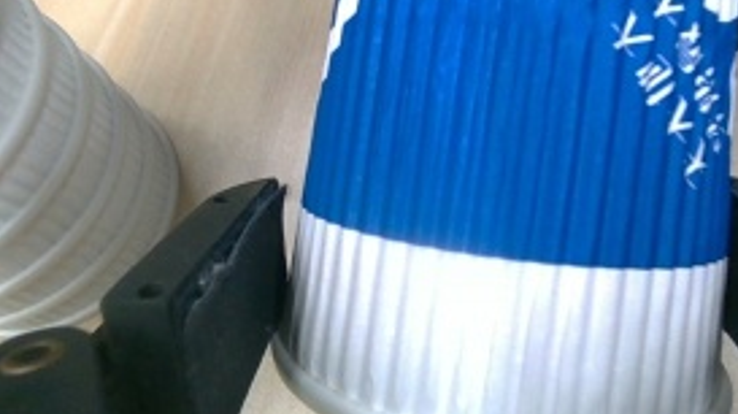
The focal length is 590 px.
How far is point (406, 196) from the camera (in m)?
0.07
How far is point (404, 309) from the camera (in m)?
0.07
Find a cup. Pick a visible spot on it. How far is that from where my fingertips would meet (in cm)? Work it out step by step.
Where the fingertips would meet: at (491, 215), depth ≈ 11.4 cm
Cup: at (504, 123), depth ≈ 6.2 cm
Forward = object depth - fingertip depth = 6.2 - 11.4 = -5.2 cm
Right of the fingertips ≈ -0.3 cm
Down from the fingertips ≈ -1.3 cm
Distance = sqrt(forward^2 + right^2 + down^2) = sqrt((-5.2)^2 + (-0.3)^2 + (-1.3)^2) = 5.4 cm
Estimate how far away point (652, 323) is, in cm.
7.1
